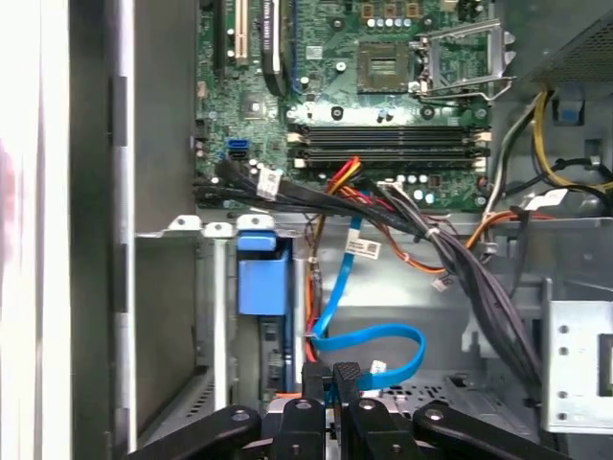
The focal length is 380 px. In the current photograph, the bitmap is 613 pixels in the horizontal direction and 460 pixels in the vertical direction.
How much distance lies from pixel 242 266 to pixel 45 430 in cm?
32.6

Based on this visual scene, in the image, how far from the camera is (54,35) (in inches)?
13.81

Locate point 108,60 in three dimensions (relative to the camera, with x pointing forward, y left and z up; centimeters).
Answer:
(16.8, 8.7, 7.7)

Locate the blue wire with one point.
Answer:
(369, 333)

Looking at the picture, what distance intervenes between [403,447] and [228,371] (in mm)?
119

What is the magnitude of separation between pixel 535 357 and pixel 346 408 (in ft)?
0.48

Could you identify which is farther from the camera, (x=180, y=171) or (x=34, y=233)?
(x=34, y=233)

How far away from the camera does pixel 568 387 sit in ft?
0.56

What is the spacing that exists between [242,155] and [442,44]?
18.9 cm

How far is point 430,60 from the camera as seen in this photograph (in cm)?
30.8

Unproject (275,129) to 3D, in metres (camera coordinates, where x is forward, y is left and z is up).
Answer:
(0.321, 0.024, 0.088)

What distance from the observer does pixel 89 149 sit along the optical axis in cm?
16.8

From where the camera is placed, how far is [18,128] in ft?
1.16

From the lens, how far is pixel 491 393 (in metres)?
0.31

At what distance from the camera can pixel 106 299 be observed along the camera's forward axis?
0.17 m

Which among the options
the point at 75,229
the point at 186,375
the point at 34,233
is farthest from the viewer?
the point at 34,233

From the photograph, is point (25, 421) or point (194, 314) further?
point (25, 421)

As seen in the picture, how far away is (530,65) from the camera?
0.863 ft
